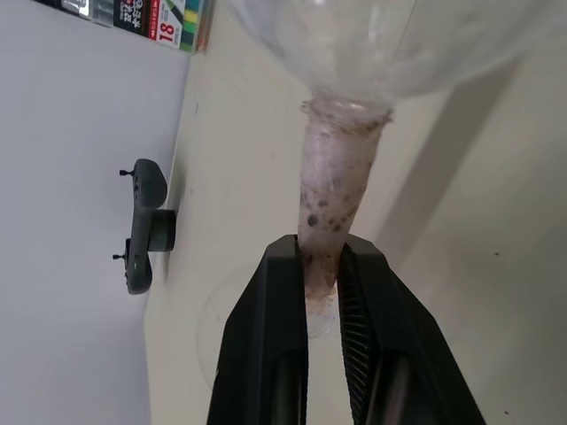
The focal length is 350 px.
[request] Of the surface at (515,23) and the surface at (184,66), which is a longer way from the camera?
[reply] the surface at (184,66)
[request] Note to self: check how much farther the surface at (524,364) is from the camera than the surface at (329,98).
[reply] approx. 0.022 metres
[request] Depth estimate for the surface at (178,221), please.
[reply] approx. 0.494 metres
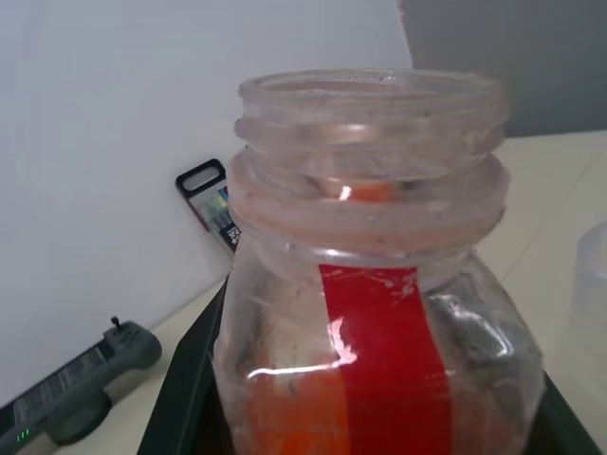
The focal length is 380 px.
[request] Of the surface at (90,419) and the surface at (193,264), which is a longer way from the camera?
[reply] the surface at (193,264)
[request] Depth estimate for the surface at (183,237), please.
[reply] approx. 0.594 metres
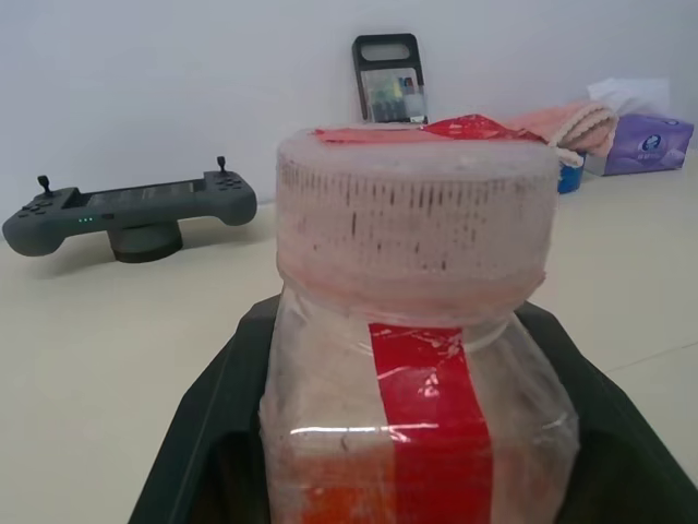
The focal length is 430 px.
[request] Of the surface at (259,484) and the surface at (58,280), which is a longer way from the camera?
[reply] the surface at (58,280)
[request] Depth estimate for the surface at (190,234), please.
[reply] approx. 0.466 metres
